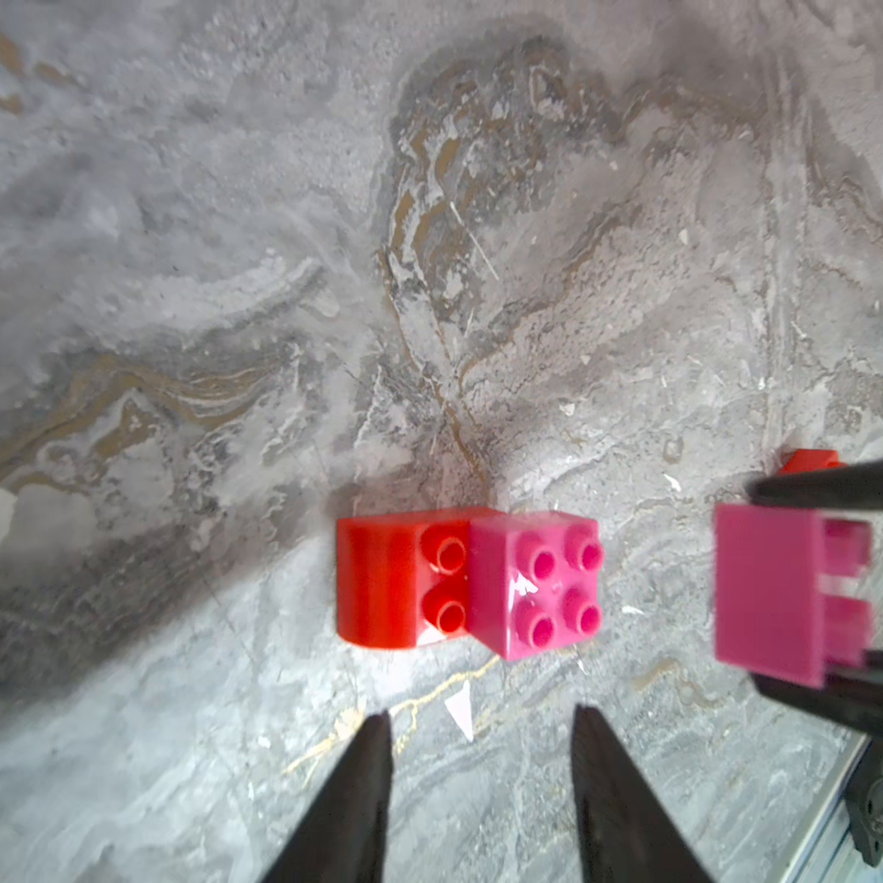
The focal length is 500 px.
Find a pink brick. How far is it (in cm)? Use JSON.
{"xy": [536, 556], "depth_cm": 12.3}
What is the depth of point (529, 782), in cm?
18.0
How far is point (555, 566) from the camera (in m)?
0.13
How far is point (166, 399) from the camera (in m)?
0.12
